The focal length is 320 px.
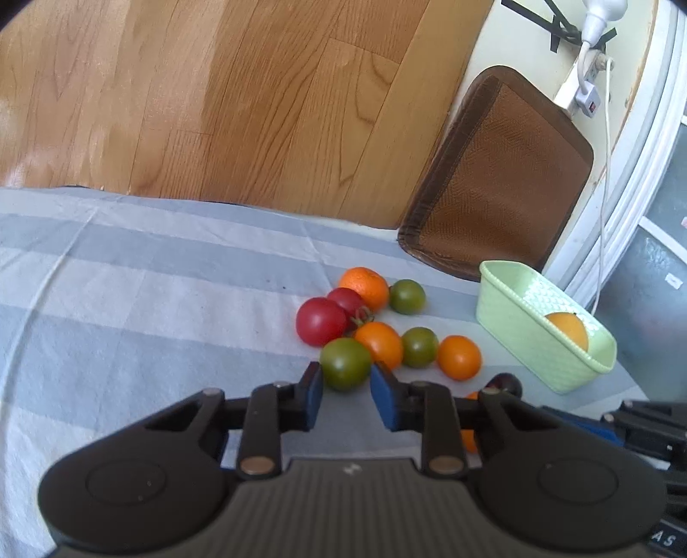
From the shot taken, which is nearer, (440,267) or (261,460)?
(261,460)

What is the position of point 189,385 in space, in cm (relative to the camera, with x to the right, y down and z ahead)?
(-7.8, 4.3, 13.5)

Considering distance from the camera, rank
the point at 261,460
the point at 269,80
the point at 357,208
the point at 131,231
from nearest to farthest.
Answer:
the point at 261,460 < the point at 131,231 < the point at 269,80 < the point at 357,208

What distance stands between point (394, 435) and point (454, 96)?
39.7cm

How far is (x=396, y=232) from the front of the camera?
45.5 cm

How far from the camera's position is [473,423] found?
9.2cm

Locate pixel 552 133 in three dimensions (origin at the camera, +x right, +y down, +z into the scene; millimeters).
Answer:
(321, -257, 387)

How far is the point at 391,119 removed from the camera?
0.348m

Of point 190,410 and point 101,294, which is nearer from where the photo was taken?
point 190,410

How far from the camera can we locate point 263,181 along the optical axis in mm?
354

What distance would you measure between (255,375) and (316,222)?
27.1 cm

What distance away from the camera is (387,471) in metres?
0.059

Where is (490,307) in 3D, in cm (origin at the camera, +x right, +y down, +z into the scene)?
(13.6, 1.3, 29.3)

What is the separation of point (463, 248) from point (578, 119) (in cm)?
35.2

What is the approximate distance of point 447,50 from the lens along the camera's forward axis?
300 mm

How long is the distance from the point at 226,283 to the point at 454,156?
13.30 inches

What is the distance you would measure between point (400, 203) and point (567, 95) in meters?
0.342

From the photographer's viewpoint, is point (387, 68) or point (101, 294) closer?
point (101, 294)

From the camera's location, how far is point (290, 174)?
1.184ft

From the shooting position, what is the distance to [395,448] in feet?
0.496

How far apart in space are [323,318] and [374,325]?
0.098ft

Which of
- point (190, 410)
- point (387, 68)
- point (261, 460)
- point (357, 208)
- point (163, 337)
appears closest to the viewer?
point (261, 460)

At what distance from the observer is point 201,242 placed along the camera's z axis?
248 mm
